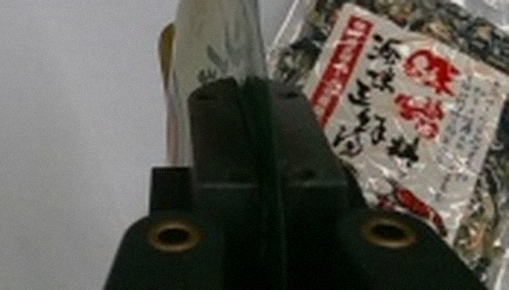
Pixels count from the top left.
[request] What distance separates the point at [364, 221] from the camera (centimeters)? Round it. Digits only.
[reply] 7
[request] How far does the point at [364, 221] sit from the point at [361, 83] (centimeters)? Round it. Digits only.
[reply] 27
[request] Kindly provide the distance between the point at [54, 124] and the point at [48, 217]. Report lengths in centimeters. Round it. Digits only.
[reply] 5
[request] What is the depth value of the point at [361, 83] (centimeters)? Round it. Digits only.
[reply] 34
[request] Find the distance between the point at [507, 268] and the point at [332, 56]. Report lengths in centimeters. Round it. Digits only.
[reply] 14
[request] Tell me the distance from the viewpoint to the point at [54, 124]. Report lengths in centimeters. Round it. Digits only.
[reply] 33
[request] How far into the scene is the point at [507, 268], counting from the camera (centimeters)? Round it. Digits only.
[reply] 33
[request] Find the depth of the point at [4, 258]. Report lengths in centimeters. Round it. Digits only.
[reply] 31
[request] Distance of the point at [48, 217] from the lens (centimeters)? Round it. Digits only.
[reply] 32
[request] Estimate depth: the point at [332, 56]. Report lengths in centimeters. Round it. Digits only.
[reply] 34
